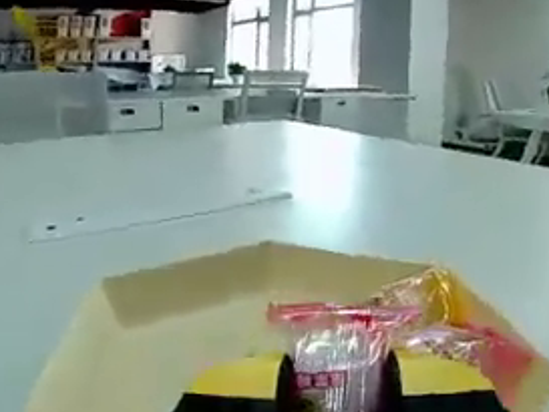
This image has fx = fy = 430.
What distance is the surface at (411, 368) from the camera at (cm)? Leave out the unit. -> 9
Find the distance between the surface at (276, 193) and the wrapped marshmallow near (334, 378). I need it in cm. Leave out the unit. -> 40
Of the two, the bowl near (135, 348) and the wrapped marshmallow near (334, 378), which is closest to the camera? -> wrapped marshmallow
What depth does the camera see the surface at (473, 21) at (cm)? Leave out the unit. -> 414
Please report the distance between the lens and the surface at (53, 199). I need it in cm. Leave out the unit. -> 45
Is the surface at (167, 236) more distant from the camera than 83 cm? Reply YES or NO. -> NO
